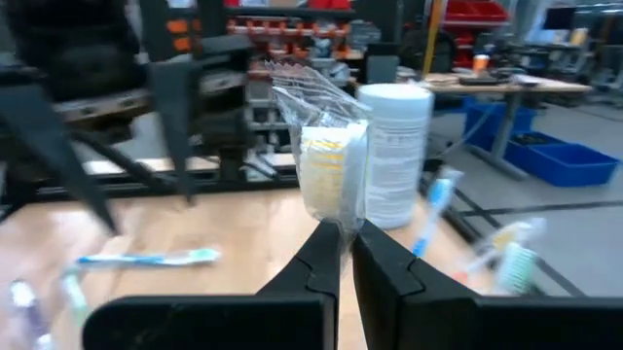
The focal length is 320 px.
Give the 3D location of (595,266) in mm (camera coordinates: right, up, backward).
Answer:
(1518, -487, -1673)

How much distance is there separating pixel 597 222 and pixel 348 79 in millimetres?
1904

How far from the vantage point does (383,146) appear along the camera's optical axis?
0.448 meters

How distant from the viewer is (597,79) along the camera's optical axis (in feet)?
15.013

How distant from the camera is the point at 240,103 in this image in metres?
0.250

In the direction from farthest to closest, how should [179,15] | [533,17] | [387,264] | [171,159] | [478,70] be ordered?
1. [533,17]
2. [478,70]
3. [179,15]
4. [171,159]
5. [387,264]

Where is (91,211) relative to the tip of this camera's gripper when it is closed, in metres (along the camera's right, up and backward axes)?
(-0.110, 0.003, -0.031)

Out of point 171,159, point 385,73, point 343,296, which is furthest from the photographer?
point 385,73

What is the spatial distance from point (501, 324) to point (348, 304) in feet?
1.184

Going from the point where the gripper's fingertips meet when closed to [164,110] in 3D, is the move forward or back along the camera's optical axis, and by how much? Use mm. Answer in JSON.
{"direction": "forward", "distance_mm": 60}

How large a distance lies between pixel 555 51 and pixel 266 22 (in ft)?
14.367

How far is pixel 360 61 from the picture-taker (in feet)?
6.835

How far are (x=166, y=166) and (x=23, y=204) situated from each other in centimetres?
24.2

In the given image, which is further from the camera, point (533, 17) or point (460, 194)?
point (533, 17)

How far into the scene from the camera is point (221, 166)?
0.597 m

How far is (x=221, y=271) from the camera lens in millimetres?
414

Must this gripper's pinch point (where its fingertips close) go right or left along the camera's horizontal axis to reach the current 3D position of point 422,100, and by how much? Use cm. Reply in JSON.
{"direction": "right", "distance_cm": 14.2}

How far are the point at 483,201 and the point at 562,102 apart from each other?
12.097 feet

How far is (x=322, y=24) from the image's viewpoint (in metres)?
1.993

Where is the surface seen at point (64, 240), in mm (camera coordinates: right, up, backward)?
(-368, -96, -463)

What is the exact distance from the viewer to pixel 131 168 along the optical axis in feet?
1.834

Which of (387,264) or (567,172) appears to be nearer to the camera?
(387,264)

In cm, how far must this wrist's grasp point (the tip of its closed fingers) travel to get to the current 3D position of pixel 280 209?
45.4

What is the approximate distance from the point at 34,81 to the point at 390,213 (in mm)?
440

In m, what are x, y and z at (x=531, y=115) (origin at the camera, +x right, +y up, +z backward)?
(2.108, 0.588, -2.994)

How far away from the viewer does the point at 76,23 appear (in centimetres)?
16.1
